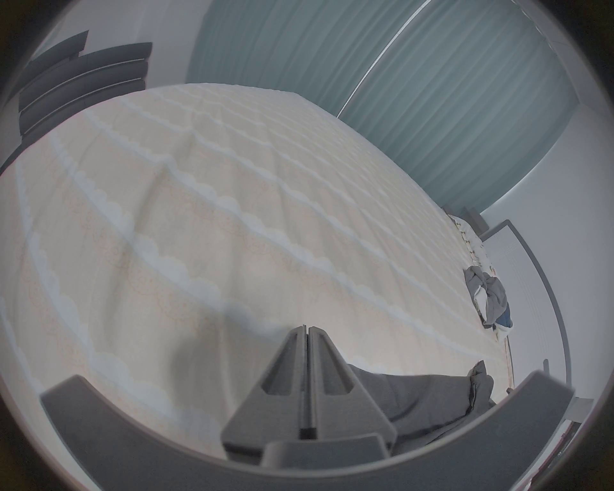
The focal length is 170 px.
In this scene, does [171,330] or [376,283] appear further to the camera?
[376,283]

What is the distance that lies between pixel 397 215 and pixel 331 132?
378 millimetres

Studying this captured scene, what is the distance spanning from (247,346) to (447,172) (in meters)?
1.861

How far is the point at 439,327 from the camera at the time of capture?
0.718ft

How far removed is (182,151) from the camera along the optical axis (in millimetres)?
151

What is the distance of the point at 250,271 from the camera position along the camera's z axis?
127 mm

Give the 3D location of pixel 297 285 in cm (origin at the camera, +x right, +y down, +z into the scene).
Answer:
(-0.8, 3.5, 14.1)

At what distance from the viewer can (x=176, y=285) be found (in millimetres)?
93

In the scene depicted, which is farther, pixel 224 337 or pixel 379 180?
pixel 379 180

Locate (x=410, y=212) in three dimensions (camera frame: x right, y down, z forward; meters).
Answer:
(0.309, -0.099, 0.440)

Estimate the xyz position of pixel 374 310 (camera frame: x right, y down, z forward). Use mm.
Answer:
(75, 72, 168)

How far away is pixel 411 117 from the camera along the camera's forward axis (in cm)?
97.2

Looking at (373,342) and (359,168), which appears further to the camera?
(359,168)

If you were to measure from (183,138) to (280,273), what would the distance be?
21.8 cm

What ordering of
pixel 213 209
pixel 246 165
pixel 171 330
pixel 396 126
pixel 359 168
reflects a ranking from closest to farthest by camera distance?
pixel 171 330
pixel 213 209
pixel 246 165
pixel 359 168
pixel 396 126

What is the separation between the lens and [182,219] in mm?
117

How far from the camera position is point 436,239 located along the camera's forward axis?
45.9 centimetres

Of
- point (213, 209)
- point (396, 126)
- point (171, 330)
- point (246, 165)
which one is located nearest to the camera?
point (171, 330)

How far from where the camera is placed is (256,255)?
13.7cm

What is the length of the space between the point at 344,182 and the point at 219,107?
0.309 m

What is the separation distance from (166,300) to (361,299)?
0.571 feet

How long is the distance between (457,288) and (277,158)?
21.72 inches

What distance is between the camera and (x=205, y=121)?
20.7 centimetres
